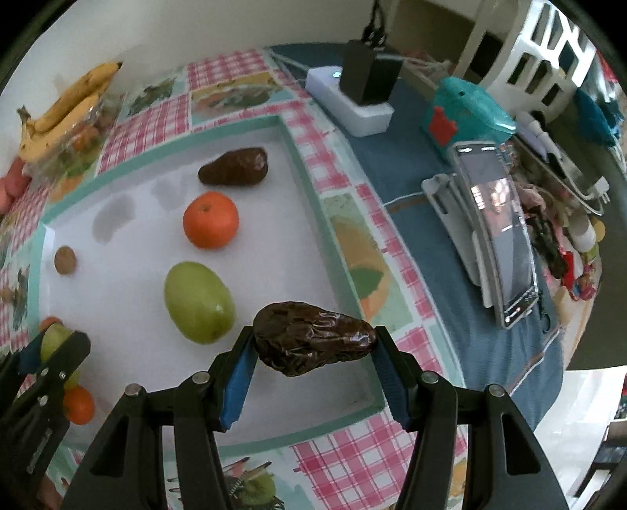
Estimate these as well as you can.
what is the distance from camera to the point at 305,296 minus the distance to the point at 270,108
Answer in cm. -4.7
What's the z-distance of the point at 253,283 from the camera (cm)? 15.7
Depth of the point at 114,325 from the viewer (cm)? 13.6
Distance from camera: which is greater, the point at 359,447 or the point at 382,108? point at 382,108
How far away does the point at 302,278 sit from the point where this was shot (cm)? 16.0
